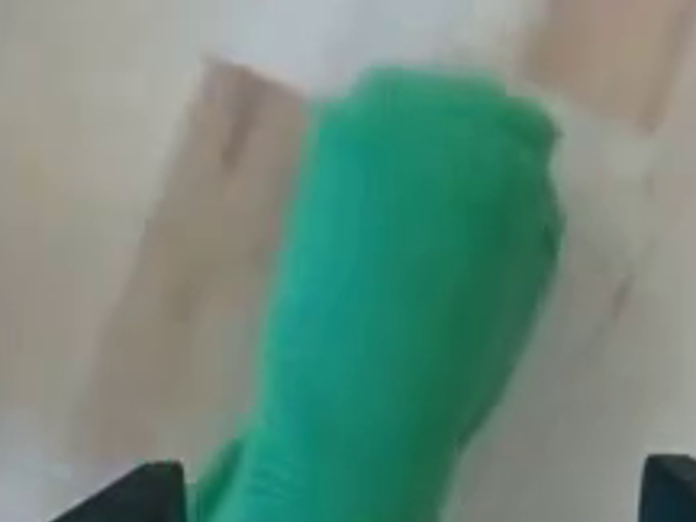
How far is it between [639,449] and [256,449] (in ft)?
0.290

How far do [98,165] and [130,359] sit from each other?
3.7 cm

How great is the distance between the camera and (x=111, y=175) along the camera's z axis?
0.198 m

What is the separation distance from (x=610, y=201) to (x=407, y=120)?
0.204 ft

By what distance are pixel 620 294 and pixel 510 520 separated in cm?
5.2

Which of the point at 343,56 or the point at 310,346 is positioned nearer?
the point at 310,346

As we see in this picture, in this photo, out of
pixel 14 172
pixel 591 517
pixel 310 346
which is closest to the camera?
pixel 310 346

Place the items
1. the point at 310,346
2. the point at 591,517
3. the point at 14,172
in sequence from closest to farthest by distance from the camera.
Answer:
the point at 310,346
the point at 14,172
the point at 591,517

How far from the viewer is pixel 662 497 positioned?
9.9 centimetres

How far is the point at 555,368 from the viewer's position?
215 mm

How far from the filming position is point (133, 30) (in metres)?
0.198

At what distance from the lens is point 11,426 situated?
7.71 inches

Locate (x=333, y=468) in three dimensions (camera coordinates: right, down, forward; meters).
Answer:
(-0.003, 0.034, 0.171)

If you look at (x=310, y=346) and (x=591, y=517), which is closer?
(x=310, y=346)

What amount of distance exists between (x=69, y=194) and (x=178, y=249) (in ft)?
0.075

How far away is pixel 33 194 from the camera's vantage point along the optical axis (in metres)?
0.195

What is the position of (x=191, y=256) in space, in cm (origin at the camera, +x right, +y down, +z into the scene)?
(-3.0, -0.1, 20.1)

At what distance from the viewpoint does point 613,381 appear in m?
0.218

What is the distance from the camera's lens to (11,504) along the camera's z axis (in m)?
0.196

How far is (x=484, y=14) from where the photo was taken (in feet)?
0.689

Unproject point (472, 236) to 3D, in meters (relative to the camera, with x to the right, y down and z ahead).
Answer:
(0.020, -0.004, 0.173)
